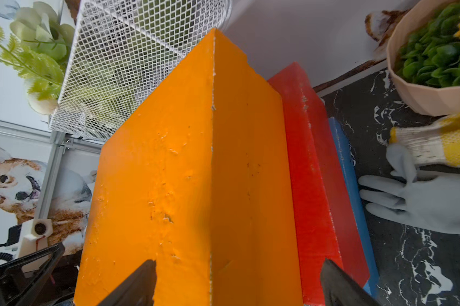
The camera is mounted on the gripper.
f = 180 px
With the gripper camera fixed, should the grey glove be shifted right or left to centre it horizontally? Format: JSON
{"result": "left"}
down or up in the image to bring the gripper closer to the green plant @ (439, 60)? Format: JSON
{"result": "up"}
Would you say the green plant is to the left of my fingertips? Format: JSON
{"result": false}
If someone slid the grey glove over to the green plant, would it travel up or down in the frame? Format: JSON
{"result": "up"}
